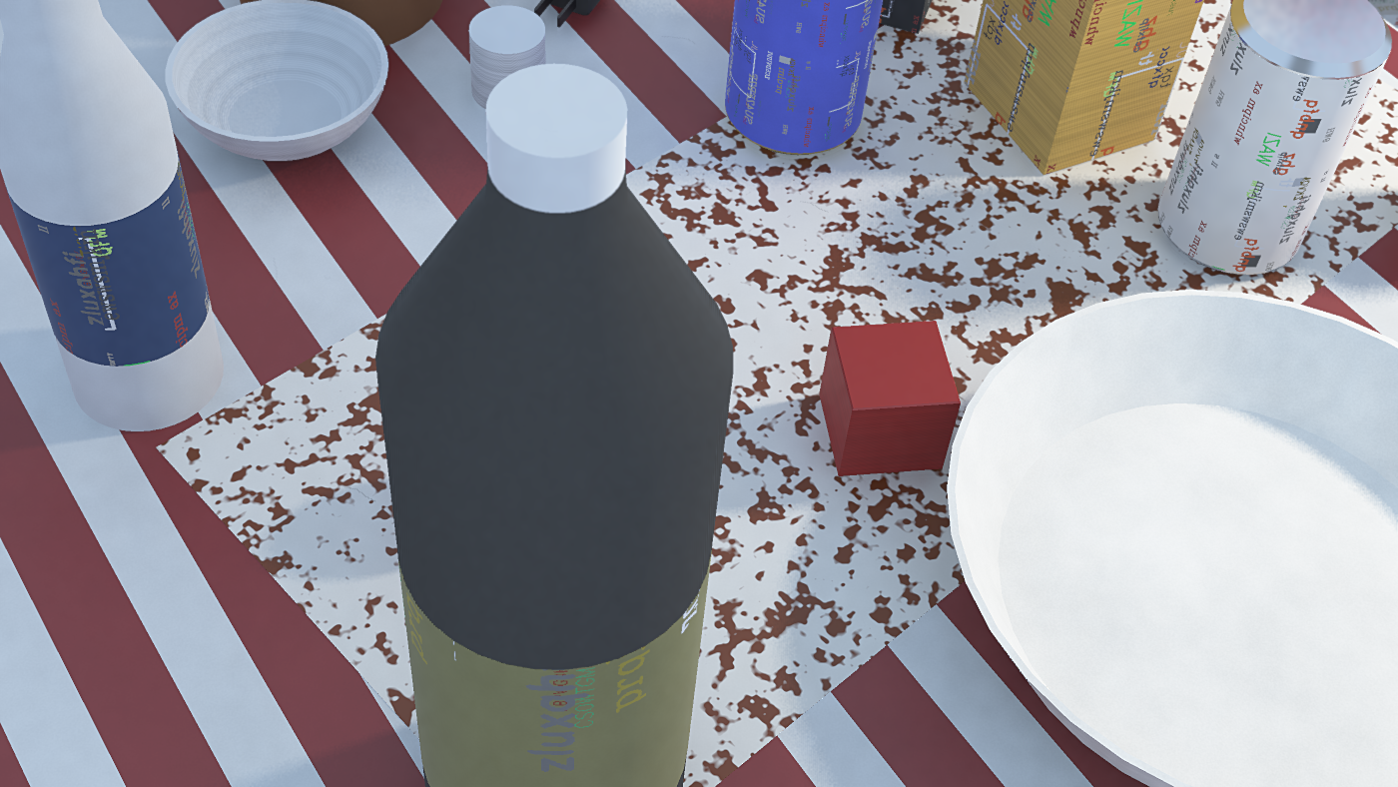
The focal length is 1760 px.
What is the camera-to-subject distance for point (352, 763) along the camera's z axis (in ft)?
2.018

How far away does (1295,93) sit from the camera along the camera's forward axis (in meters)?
0.713

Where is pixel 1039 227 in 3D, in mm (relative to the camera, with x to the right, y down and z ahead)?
(156, -76, 809)

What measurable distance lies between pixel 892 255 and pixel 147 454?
331 millimetres

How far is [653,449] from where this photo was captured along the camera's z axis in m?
0.411

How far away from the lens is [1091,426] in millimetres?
729

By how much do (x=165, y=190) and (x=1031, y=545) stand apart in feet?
1.152

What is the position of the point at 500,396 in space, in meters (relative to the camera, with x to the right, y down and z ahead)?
(-0.045, 0.001, 0.399)

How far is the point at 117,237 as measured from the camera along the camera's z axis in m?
0.621

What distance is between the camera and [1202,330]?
72.9 centimetres

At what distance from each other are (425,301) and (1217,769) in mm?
368

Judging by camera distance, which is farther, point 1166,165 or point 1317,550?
point 1166,165

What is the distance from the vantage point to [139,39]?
852 mm

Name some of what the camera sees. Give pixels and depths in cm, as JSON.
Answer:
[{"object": "can", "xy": [1270, 129], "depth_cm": 72.9}, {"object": "bowl", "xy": [278, 77], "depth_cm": 83.4}]

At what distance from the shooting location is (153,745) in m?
0.614

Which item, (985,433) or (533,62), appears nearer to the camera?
(985,433)

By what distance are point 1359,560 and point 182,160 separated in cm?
53.5

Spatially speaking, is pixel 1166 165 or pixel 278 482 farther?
pixel 1166 165
